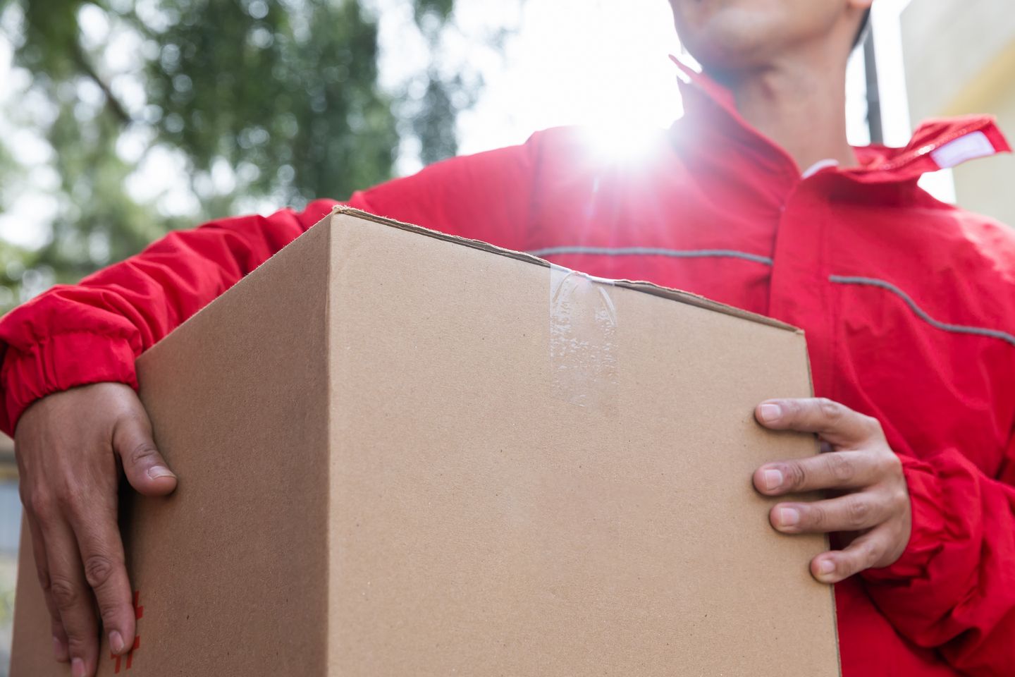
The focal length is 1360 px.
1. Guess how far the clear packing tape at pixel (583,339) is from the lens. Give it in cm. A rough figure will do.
Approximately 73 centimeters
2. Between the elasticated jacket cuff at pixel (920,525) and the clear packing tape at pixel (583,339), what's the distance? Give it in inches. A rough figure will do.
Approximately 11 inches
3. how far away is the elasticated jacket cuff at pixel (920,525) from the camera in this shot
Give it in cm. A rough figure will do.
Approximately 84 centimeters
